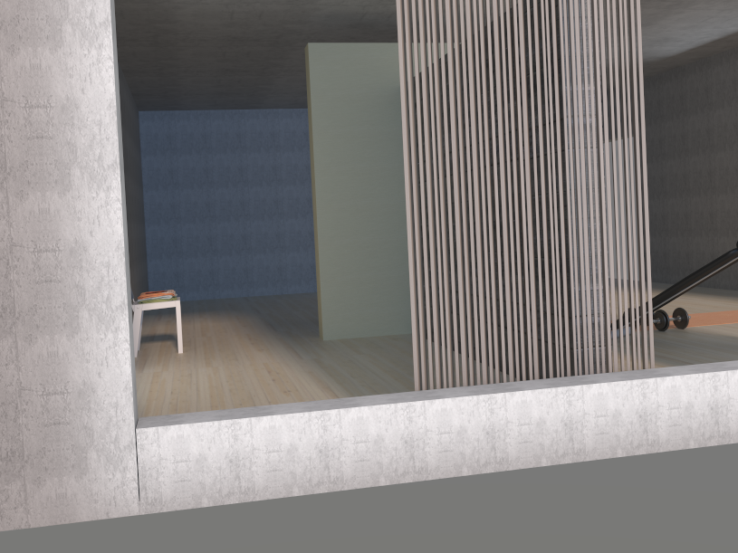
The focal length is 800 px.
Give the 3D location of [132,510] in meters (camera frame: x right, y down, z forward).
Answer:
(-0.84, 0.84, 2.90)

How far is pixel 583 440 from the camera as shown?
328 cm

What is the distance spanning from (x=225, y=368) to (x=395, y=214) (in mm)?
2128

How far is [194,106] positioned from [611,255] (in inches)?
347

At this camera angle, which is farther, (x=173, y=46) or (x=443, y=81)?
(x=173, y=46)

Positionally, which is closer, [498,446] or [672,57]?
[498,446]

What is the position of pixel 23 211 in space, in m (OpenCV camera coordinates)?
(-1.19, -0.23, 2.77)

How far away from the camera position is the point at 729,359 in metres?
5.06

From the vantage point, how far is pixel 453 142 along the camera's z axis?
131 inches

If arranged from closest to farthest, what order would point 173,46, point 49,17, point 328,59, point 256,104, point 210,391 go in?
1. point 49,17
2. point 210,391
3. point 328,59
4. point 173,46
5. point 256,104

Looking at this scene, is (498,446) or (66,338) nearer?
(66,338)

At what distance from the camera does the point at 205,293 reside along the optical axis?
38.6 ft

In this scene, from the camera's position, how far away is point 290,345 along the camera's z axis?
21.8ft

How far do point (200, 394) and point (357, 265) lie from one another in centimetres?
239

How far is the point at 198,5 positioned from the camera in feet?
20.7

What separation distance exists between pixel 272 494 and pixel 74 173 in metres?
1.37

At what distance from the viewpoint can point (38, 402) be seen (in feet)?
9.21

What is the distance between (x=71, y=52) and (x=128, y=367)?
44.1 inches

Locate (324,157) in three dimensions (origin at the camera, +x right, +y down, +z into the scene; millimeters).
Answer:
(-375, -1011, 6759)

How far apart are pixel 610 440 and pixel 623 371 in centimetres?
34

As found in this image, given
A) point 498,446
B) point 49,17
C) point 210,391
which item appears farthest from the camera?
point 210,391

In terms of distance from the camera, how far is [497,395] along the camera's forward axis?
319 centimetres

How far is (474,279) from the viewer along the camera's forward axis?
3.36 meters
